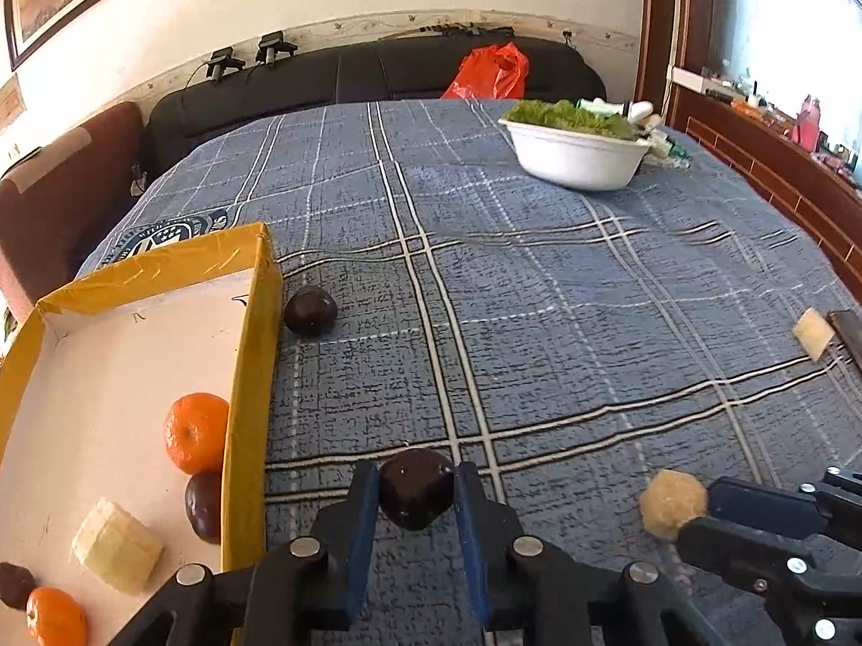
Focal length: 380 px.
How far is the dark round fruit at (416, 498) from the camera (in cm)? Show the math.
True size: about 2.8 cm
Edge pixels: (416, 448), (416, 530)
Size in the image = 530 - 448 = 82 px
Depth = focal length * true size / size in the image = 380 * 2.8 / 82 = 13.0 cm
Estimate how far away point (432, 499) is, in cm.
12.0
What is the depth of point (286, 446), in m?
0.166
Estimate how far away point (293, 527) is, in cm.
14.2
